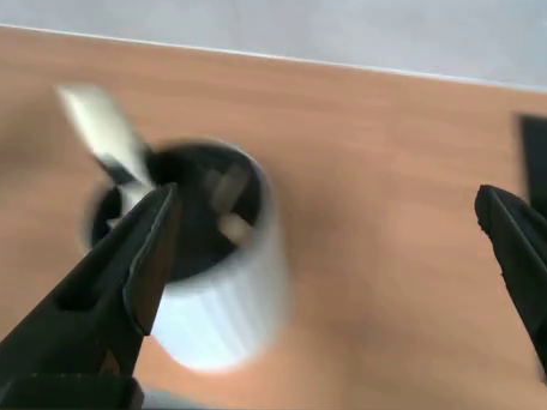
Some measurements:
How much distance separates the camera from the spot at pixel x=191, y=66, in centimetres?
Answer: about 82.5cm
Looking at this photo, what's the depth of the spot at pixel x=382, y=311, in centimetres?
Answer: about 47.1cm
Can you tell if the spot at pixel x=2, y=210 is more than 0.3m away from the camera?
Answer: yes
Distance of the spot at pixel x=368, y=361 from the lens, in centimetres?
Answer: about 43.7cm
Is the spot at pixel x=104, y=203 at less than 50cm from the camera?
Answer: yes
